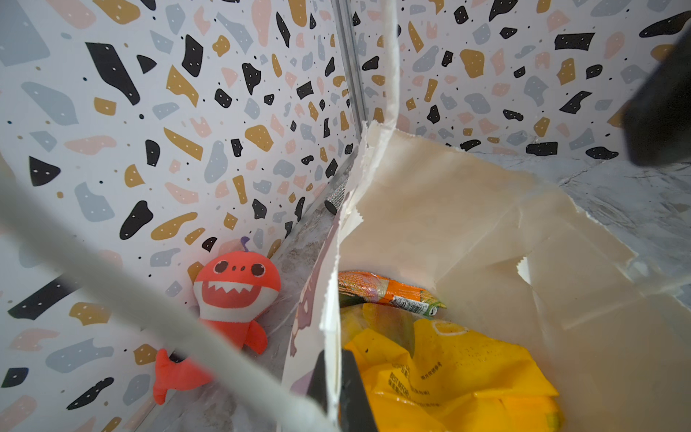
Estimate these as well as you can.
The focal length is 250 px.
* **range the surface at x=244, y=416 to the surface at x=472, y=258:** 0.335 metres
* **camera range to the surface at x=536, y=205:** 0.171 metres
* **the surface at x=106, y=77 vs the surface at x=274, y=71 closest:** the surface at x=106, y=77
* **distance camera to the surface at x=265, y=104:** 0.457 metres
